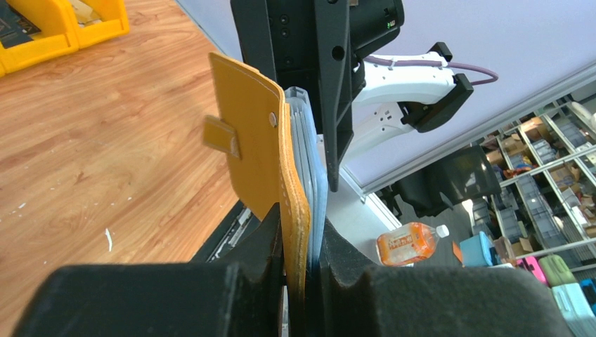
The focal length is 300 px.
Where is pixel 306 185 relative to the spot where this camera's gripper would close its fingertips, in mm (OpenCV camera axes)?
(2, -14, -45)

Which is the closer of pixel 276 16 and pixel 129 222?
pixel 276 16

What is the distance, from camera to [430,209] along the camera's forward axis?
2.46 m

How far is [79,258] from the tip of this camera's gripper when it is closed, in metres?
0.39

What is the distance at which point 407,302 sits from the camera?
0.103 feet

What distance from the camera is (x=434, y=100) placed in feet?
1.51

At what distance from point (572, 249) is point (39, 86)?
17.672 feet

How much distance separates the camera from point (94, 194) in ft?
1.45

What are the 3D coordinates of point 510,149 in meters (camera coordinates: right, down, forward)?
(3.728, -0.405, 5.405)

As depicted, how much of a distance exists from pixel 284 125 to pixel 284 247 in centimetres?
4.3

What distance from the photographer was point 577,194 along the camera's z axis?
14.079 feet

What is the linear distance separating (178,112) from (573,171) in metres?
5.77

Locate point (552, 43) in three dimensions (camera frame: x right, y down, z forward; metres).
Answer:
(0.548, -0.281, 0.658)

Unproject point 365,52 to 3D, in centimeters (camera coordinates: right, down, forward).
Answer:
(6.2, -11.9, 30.3)

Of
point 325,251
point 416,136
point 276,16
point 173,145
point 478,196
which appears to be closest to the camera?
point 325,251

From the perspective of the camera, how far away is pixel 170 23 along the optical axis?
2.404 feet

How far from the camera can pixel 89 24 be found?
0.55 meters

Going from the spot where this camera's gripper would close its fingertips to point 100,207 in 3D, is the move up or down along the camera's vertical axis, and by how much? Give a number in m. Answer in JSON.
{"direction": "down", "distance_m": 0.034}

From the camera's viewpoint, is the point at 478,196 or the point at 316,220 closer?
the point at 316,220

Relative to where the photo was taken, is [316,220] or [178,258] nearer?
[316,220]

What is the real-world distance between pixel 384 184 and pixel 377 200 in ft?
0.35

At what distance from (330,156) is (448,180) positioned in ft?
8.80

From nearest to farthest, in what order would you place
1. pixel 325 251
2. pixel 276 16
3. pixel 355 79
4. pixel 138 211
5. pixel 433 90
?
1. pixel 325 251
2. pixel 276 16
3. pixel 355 79
4. pixel 433 90
5. pixel 138 211

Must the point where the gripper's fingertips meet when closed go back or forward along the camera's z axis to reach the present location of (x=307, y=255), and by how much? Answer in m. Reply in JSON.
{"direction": "back", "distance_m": 0.052}

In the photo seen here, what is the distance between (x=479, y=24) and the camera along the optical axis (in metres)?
0.68

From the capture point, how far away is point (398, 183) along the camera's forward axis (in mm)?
2418

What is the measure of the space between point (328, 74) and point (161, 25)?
2.281 feet
